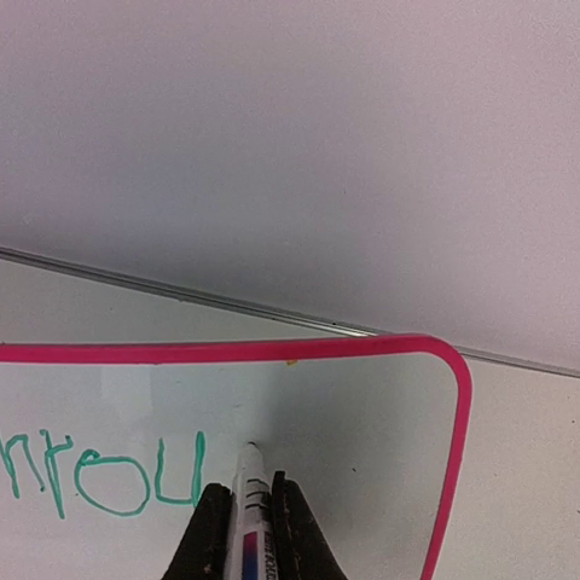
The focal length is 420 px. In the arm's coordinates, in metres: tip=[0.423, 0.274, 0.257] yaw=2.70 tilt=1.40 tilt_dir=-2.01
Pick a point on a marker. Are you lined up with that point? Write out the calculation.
Marker: at (250, 561)
Going straight down, the gripper lands at: (257, 500)
Offset right in the picture ≈ -0.001 m
Offset up in the picture ≈ -0.023 m
Picture right, in the arm's axes = (cos(yaw), sin(yaw)) = (cos(2.70), sin(2.70)) = (-0.904, 0.427)
Picture up, in the arm's axes = (-sin(yaw), cos(yaw)) = (-0.427, -0.904)
Move = offset right × picture right + offset up × picture up = -0.001 × (-0.904, 0.427) + (-0.023) × (-0.427, -0.904) = (0.011, 0.020) m
Target = tip + move = (0.423, 0.274) + (0.011, 0.020) = (0.434, 0.294) m
Length of the move = √(0.011² + 0.020²) = 0.023 m
Lined up (within 0.02 m)? 0.023 ≥ 0.02, so no
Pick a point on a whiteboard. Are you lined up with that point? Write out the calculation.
Whiteboard: at (121, 431)
Going straight down, the gripper lands at: (257, 500)
Offset right in the picture ≈ -0.046 m
Offset up in the picture ≈ 0.034 m
Picture right, in the arm's axes = (cos(yaw), sin(yaw)) = (cos(2.70), sin(2.70)) = (-0.904, 0.427)
Picture up, in the arm's axes = (-sin(yaw), cos(yaw)) = (-0.427, -0.904)
Move = offset right × picture right + offset up × picture up = -0.046 × (-0.904, 0.427) + 0.034 × (-0.427, -0.904) = (0.027, -0.050) m
Target = tip + move = (0.423, 0.274) + (0.027, -0.050) = (0.450, 0.224) m
Length of the move = √(0.027² + (-0.050)²) = 0.057 m
Lined up (within 0.02 m)? 0.057 ≥ 0.02, so no
